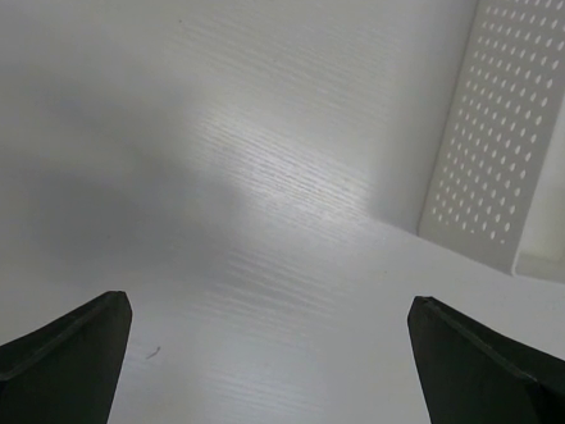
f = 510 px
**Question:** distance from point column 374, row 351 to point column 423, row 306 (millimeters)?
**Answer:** 227 millimeters.

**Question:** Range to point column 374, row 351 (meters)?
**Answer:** 0.349 meters.

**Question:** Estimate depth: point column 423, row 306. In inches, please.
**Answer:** 5.3 inches.

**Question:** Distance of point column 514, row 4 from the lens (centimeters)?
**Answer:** 29.0 centimeters.

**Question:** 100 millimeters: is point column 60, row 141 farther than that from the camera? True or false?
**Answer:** True.

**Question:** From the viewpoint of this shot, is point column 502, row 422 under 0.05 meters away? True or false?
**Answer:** False.

